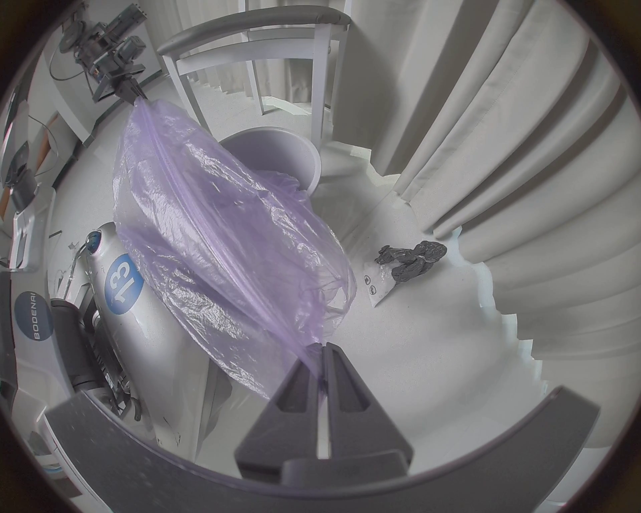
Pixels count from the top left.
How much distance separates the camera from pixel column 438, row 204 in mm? 383 millimetres
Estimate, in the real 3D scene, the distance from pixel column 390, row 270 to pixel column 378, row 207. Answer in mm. 233 millimetres
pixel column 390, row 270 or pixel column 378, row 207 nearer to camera pixel column 390, row 270
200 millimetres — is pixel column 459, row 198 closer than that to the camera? nope
